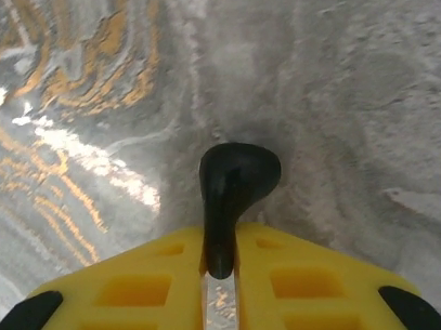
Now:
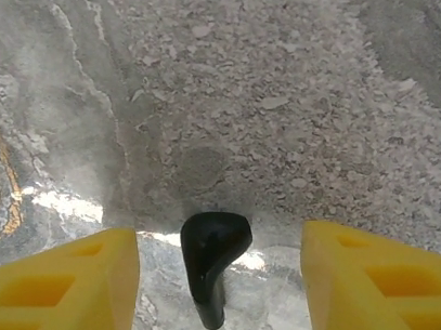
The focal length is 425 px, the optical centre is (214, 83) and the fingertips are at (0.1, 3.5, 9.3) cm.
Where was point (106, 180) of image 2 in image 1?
[263, 67]
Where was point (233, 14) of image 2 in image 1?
out of view
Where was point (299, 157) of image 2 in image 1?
out of view
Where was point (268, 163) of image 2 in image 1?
out of view
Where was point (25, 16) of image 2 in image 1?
out of view
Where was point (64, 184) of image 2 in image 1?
[211, 61]
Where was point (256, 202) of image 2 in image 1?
[432, 136]
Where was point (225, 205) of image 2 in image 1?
[394, 130]
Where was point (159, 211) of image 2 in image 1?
[313, 119]
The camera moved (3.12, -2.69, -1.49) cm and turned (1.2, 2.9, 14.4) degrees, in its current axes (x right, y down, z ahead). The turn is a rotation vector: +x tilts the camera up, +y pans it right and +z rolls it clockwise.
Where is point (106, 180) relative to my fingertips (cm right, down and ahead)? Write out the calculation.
In image 1: (263, 67)
Lens distortion: small
Without the rotation = (263, 67) rotated by (-1.2, -2.9, -14.4) degrees = (237, 67)
Disparity in x = 237 - 106 = 131 px
Pixels from centre = 237 - 214 = 23 px
Depth = (focal length · move right - pixels from centre · move ahead) / disparity = (425 · 3.12 - 23 · (-1.49)) / 131 = (1326 - (-34.27)) / 131 = 1360.27 / 131 = 10.4 cm
Right of the camera = (x - centre x) · depth / focal length = (106 - 214) · 10.4 / 425 = -2.6 cm
Down from the camera = (y - centre y) · depth / focal length = (180 - 83) · 10.4 / 425 = 2.4 cm
Offset = (right, down, depth) - fingertips = (-2.6, 2.4, 10.4) - (0.1, 3.5, 9.3) = (-2.7, -1.1, 1.1) cm
If I closed now, would that point be between the fingertips? maybe
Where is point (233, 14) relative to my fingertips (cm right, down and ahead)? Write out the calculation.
In image 1: out of view, so can't triangulate
Depth by eye ≈ 9.3 cm
Right of the camera = (x - centre x) · depth / focal length = (233 - 214) · 9.3 / 425 = 0.4 cm
Down from the camera = (y - centre y) · depth / focal length = (14 - 83) · 9.3 / 425 = -1.5 cm
Offset = (right, down, depth) - fingertips = (0.4, -1.5, 9.3) - (0.1, 3.5, 9.3) = (0.3, -5.0, 0.0) cm
If I closed now, would that point be between the fingertips? no
